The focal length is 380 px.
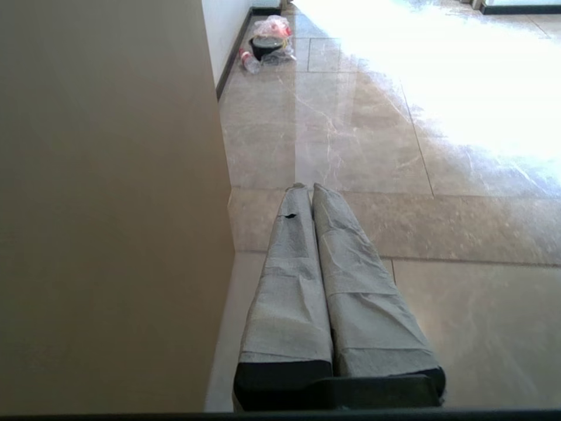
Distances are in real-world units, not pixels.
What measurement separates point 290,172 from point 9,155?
1024mm

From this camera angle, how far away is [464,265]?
95.6 cm

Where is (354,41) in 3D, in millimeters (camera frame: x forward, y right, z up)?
(2012, 385, 885)

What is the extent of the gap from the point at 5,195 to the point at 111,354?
8.09 inches

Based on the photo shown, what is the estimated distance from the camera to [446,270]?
3.113 feet

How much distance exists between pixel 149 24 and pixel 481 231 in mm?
956

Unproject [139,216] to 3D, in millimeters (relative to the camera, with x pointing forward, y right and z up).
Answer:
(432, -160, -7)

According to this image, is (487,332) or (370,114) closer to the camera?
(487,332)

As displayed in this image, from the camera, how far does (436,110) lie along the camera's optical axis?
149.4cm

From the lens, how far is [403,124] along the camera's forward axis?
1.425 m

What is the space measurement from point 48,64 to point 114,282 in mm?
207

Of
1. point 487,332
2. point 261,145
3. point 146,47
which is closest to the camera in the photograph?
point 146,47

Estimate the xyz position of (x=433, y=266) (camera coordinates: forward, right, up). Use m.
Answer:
(0.959, 0.382, -0.141)

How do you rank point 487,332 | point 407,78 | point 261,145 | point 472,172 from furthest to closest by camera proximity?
point 407,78
point 261,145
point 472,172
point 487,332

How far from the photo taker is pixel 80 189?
1.046 ft

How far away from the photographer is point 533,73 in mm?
1699

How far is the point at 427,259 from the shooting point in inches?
38.35

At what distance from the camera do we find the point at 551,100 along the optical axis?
1528 mm

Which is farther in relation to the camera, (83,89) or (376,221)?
(376,221)

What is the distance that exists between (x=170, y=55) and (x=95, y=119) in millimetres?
215

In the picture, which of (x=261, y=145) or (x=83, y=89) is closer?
(x=83, y=89)

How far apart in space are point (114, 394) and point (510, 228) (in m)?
1.044

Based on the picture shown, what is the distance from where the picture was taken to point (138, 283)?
43.6 cm
